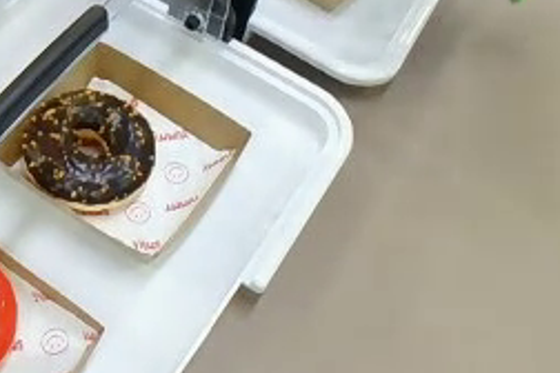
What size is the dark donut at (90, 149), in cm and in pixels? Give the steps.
Real size ~ 9.1 cm
Edges: (23, 148), (154, 148)
Size in pixels = 154 - 23 = 131 px
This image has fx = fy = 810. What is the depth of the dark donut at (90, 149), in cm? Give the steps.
Depth = focal length * real size / size in pixels = 810 * 9.1 / 131 = 56.3 cm
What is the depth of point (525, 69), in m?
0.719
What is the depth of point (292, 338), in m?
0.540
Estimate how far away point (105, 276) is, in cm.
53.2
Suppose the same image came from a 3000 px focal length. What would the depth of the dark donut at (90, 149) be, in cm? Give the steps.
Depth = focal length * real size / size in pixels = 3000 * 9.1 / 131 = 208.4 cm
